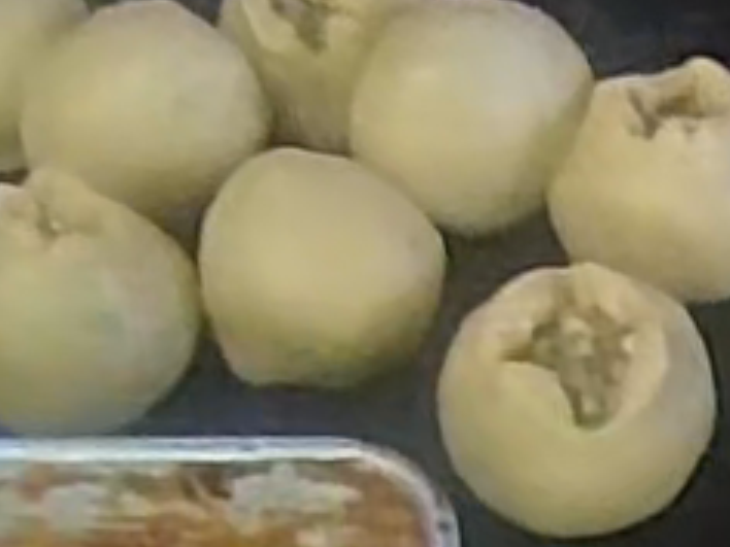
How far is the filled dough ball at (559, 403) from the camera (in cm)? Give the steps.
Edges: (436, 401), (717, 401)
Physical size ≈ 8.1 cm
Size in the image = 717 − 436 = 281 px
Focal length ≈ 1970 px
Distance = focal length × physical size ÷ size in the image = 1970 × 8.1 ÷ 281 = 56.8 cm
